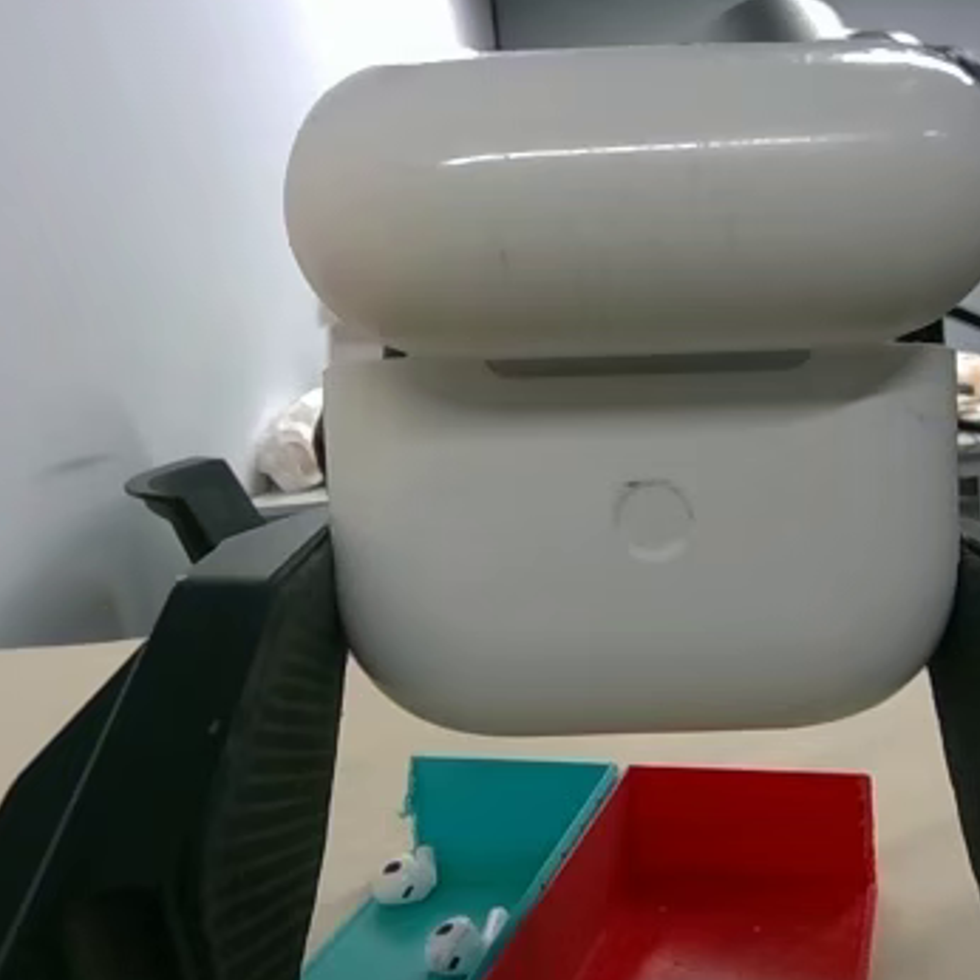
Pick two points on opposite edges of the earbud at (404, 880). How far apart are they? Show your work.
Real size ≈ 2.2 cm
Opposite edges: (371, 894), (434, 868)
Size in the image = √((434 - 371)² + (894 - 868)²) = 68 px
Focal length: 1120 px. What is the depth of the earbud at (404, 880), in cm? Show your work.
Distance = focal length · real size / size in the image = 1120 · 2.2 / 68 = 36.2 cm
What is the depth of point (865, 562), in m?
0.08
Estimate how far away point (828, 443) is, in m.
0.08
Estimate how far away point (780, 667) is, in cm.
8.6
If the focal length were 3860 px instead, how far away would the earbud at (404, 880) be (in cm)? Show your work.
Distance = focal length · real size / size in the image = 3860 · 2.2 / 68 = 124.9 cm
